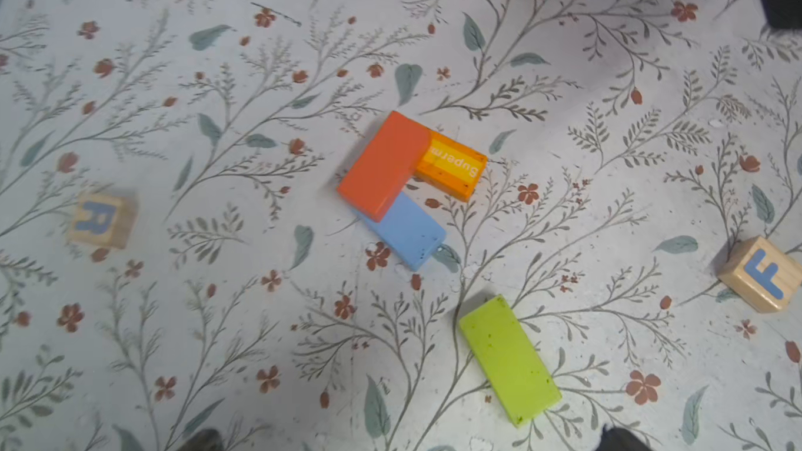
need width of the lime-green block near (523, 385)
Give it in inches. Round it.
about 1 in
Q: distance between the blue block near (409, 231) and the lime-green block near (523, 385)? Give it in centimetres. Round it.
about 10 cm
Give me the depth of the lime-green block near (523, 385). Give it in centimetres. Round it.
about 21 cm
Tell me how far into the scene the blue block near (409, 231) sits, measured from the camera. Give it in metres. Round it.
about 0.24 m
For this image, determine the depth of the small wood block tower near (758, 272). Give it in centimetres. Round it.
about 22 cm
